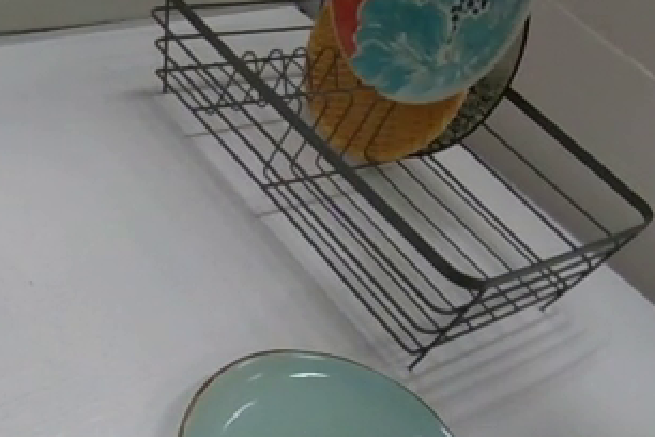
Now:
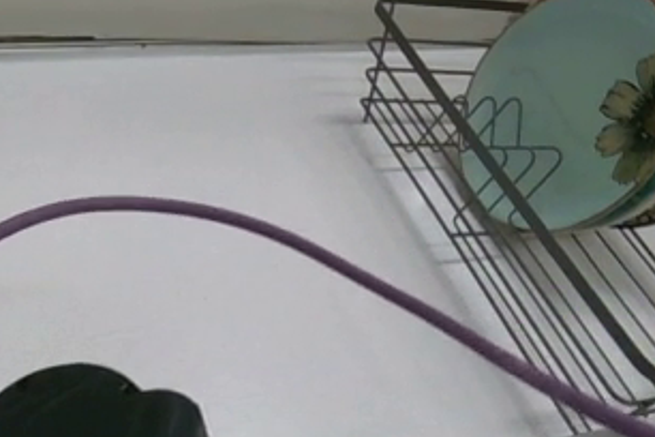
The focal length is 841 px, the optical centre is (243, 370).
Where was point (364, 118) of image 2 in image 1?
[163, 89]
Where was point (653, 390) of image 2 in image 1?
[468, 296]
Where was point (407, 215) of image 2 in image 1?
[219, 174]
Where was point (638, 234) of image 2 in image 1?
[436, 159]
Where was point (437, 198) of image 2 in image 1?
[245, 154]
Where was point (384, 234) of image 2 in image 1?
[199, 196]
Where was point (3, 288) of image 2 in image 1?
out of view
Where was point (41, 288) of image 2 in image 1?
out of view
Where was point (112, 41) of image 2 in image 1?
out of view
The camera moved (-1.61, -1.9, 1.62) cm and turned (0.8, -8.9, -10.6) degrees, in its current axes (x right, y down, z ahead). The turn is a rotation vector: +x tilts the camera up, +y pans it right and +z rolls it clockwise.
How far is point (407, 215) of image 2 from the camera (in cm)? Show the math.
Same point in image 1: (219, 174)
Lens distortion: small
Corrected for the turn = (219, 174) rotated by (-0.8, 8.9, 10.6) degrees = (385, 195)
Parallax in x = 385 - 407 = -22 px
Pixels from centre = 385 - 243 = 142 px
Depth = (focal length · move right - pixels from centre · move ahead) / parallax = (841 · (-1.61) - 142 · 1.62) / (-22) = (-1354.01 - 230.04) / (-22) = -1584.05 / (-22) = 72.0 cm
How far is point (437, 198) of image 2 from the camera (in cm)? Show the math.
Same point in image 1: (245, 154)
Lens distortion: small
Corrected for the turn = (245, 154) rotated by (-0.8, 8.9, 10.6) degrees = (415, 179)
Parallax in x = 415 - 437 = -22 px
Pixels from centre = 415 - 243 = 172 px
Depth = (focal length · move right - pixels from centre · move ahead) / parallax = (841 · (-1.61) - 172 · 1.62) / (-22) = (-1354.01 - 278.64) / (-22) = -1632.65 / (-22) = 74.2 cm
